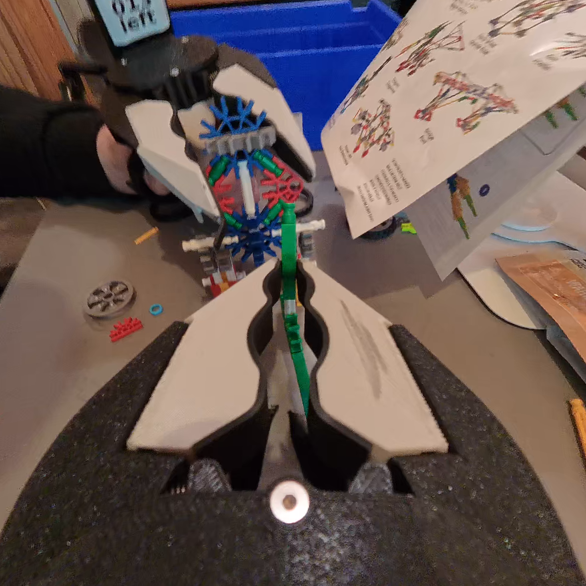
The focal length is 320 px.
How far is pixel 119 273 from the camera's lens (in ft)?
0.911

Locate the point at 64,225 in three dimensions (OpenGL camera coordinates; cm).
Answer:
(-22.9, 6.8, -32.4)

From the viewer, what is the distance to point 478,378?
0.666ft

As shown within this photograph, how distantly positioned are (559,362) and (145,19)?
343mm

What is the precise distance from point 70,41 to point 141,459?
3.189 ft

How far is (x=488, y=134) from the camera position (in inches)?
5.49

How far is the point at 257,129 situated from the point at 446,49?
0.376 ft

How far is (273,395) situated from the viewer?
20.2 centimetres

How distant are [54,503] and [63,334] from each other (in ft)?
0.747

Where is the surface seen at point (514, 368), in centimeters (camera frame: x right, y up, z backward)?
(14.2, -4.8, -20.6)

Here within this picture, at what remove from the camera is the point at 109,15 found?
0.193 meters

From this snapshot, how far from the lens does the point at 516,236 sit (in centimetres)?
27.1

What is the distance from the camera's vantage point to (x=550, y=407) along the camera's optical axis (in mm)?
189

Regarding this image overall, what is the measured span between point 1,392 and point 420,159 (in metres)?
0.293

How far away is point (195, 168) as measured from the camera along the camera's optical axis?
158mm

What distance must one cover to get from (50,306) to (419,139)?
0.289 meters

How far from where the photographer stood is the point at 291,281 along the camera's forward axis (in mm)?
138

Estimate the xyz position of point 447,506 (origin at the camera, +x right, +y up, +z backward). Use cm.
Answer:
(2.6, -3.6, -5.4)
